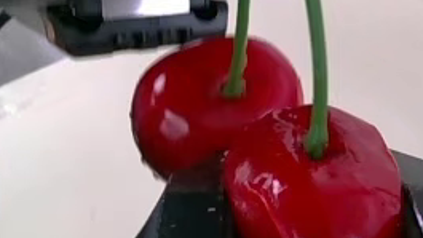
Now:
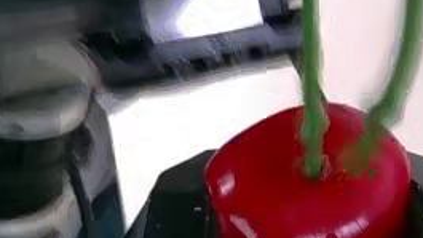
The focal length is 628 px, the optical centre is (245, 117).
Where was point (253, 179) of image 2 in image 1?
moved
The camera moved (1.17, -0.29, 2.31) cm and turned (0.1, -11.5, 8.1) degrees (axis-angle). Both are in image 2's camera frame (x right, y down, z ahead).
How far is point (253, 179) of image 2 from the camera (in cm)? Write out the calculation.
Match in image 1: it moved, so can't triangulate
Depth by eye: about 7.5 cm
